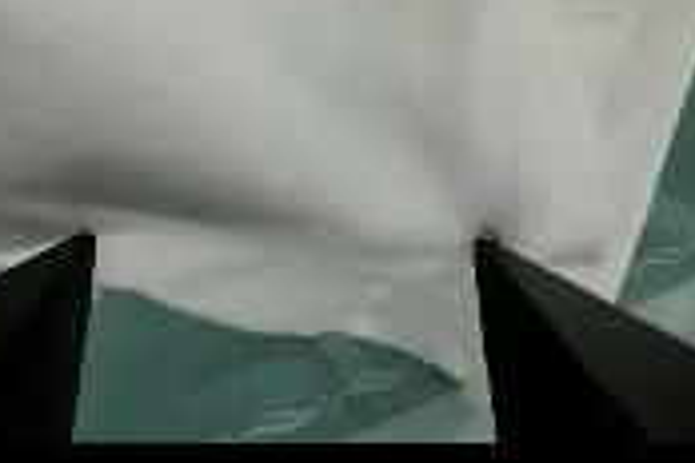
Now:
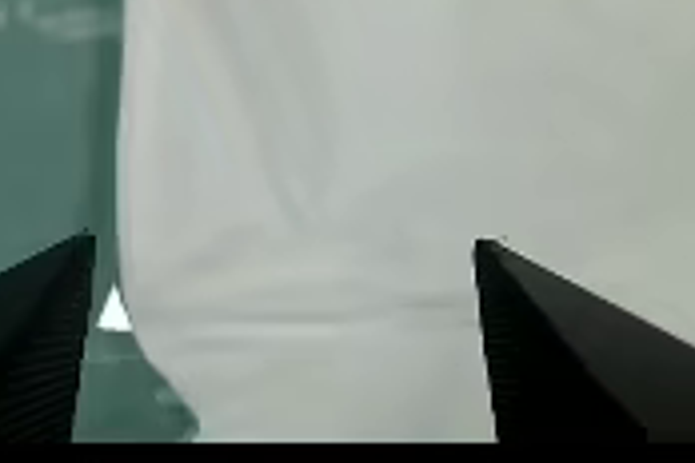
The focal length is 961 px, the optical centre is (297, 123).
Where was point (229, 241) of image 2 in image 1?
out of view
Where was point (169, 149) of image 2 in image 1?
out of view
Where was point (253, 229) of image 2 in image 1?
out of view
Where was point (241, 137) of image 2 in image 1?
out of view
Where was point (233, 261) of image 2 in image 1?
out of view
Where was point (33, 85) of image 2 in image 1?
out of view
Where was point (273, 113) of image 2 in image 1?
out of view
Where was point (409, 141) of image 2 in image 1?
out of view
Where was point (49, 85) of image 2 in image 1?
out of view
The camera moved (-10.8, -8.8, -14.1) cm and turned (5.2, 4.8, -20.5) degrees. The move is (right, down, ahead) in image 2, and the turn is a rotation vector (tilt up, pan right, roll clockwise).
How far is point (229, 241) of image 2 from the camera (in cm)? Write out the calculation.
Match in image 1: out of view, so can't triangulate
Depth ≈ 29.6 cm
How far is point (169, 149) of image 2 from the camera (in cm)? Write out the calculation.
Match in image 1: out of view, so can't triangulate
Depth ≈ 27.3 cm
